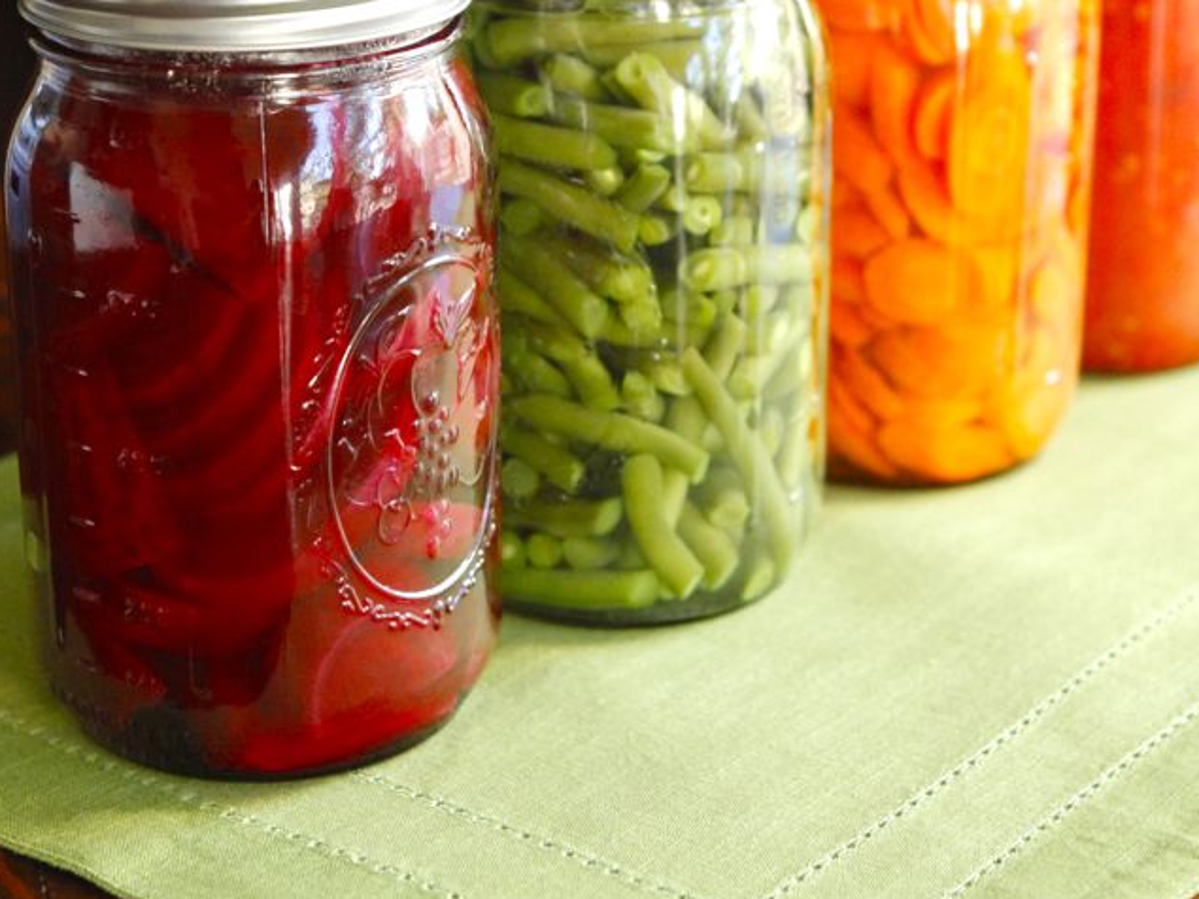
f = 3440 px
- longest extent of the sliced orange carrot at column 992, row 136: 4.2 cm
- which nearer the glass mason jar at column 255, row 323 or the sliced orange carrot at column 992, row 136: The glass mason jar
- camera range to the jar of green bean at column 650, row 210: 75.5 cm
